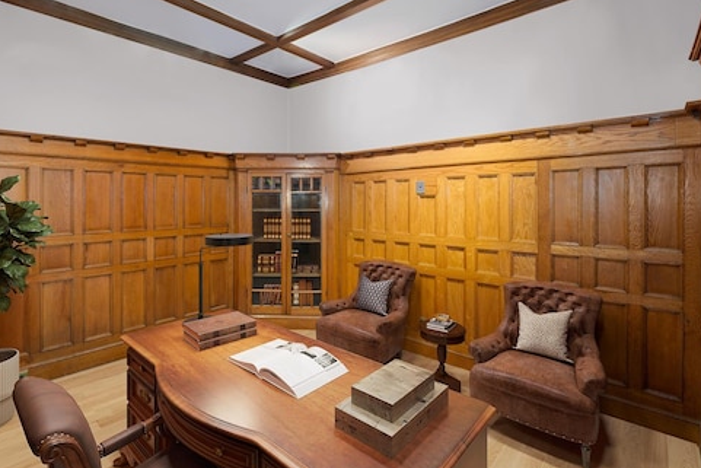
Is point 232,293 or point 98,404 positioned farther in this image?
point 232,293

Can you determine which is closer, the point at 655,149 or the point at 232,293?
the point at 655,149

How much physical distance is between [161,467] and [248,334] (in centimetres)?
82

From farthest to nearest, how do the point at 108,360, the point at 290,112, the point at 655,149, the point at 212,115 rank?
the point at 290,112, the point at 212,115, the point at 108,360, the point at 655,149

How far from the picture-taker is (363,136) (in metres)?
4.60

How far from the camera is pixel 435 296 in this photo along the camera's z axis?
3975 millimetres

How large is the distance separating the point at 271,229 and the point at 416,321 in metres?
2.07

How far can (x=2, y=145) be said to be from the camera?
2.96 meters

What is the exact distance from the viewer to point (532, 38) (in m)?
3.42

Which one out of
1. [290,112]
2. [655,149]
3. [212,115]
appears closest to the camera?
[655,149]

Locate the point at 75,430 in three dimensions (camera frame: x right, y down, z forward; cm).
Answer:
(-75, 54, 97)

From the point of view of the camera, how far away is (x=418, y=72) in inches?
162

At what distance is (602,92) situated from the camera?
3110 millimetres

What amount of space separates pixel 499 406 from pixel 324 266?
2585mm

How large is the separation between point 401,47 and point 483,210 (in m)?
1.99

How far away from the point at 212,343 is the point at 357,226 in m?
2.82

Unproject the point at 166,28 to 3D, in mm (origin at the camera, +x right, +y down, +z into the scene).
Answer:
(-1892, -2106, 3799)

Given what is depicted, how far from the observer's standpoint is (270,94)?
5136 millimetres

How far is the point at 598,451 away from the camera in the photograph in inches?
101

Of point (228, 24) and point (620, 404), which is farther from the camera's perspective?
point (228, 24)

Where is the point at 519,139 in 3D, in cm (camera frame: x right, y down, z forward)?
(145, -82, 344)

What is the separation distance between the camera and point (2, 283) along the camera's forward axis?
245cm

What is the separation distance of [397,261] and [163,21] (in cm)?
341
